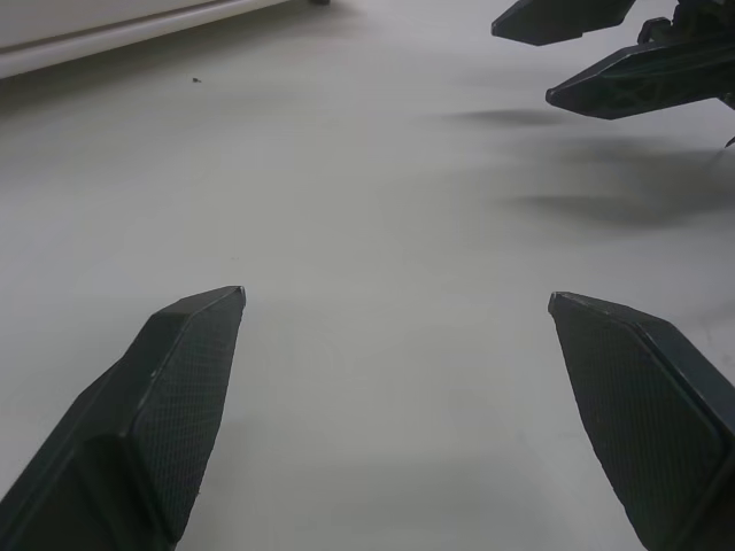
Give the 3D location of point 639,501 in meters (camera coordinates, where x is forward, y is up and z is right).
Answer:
(0.068, -0.034, 0.041)

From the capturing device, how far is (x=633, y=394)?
71 mm

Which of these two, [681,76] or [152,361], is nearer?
[152,361]

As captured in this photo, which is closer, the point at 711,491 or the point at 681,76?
the point at 711,491

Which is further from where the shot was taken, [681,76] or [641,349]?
[681,76]

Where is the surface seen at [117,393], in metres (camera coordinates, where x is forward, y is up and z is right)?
(0.061, -0.016, -0.034)

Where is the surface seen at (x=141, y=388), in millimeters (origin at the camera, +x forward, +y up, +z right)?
(61, -15, -31)

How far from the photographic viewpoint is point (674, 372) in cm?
6.4

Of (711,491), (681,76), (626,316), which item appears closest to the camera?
(711,491)

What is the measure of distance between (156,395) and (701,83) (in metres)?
0.214

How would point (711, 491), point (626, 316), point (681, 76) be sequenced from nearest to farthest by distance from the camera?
point (711, 491) → point (626, 316) → point (681, 76)

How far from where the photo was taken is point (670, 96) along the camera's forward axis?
177mm

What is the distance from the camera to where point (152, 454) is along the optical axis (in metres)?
0.060

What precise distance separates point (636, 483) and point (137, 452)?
0.073m

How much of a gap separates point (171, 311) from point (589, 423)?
0.077m

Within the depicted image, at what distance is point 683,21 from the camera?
0.178 metres

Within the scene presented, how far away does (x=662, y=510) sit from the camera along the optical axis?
63 millimetres

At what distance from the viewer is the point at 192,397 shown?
0.072 meters

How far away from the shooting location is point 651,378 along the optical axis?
68 millimetres

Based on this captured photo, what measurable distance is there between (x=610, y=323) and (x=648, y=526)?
0.032 meters

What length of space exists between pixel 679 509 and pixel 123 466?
0.244ft

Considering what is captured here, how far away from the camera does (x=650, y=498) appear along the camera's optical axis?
0.066 meters

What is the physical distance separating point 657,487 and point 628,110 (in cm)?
16.6
